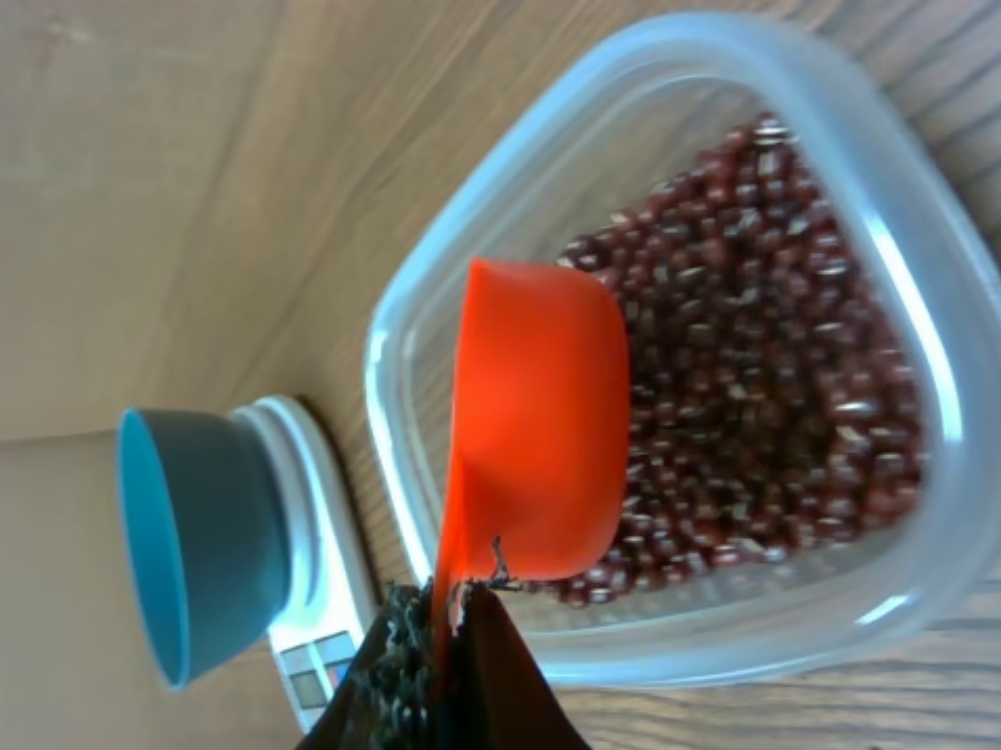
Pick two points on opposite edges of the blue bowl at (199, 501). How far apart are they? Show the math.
Actual span ≈ 14.0 cm
Opposite edges: (185, 411), (225, 661)
Apparent span = √((225 - 185)² + (661 - 411)²) = 253 px
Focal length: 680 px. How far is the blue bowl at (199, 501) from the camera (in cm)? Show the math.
Distance from the camera = focal length × actual span / apparent span = 680 × 14.0 / 253 = 37.6 cm
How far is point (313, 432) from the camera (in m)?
0.41
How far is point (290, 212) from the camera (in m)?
0.44
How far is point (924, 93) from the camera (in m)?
0.15
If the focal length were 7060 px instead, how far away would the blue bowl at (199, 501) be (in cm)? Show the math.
Distance from the camera = focal length × actual span / apparent span = 7060 × 14.0 / 253 = 390.7 cm
